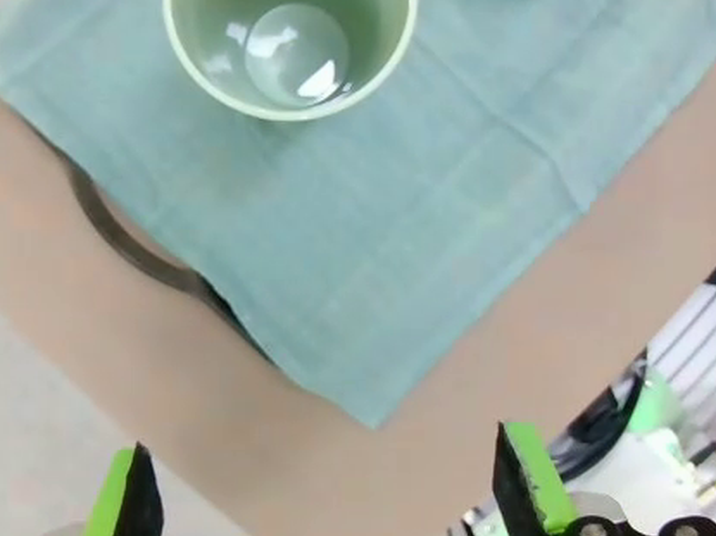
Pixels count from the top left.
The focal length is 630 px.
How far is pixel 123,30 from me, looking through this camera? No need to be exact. approx. 13 in
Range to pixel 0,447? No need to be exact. approx. 49 in
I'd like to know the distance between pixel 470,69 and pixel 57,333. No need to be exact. approx. 12 in
